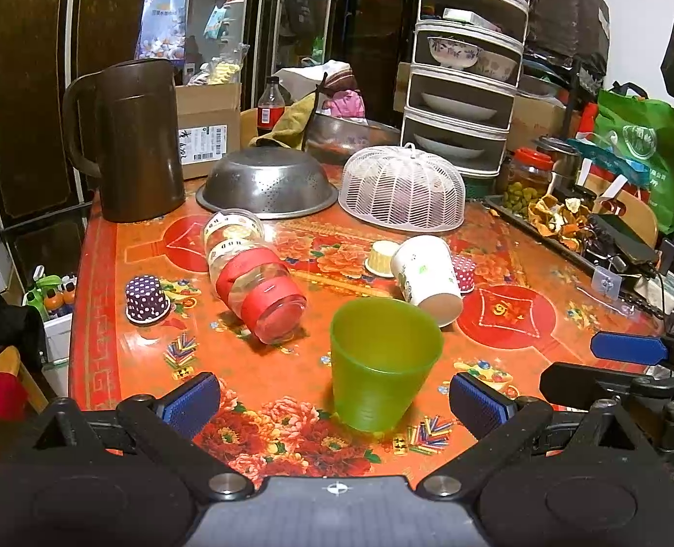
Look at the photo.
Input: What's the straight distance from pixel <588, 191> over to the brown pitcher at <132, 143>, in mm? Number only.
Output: 866
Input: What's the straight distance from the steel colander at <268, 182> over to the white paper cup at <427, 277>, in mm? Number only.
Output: 323
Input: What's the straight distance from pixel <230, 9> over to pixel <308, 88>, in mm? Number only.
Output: 552
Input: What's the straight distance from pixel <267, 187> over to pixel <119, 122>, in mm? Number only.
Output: 262
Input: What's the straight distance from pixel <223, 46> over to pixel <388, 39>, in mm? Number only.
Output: 688
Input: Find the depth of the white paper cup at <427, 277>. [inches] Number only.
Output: 13.7
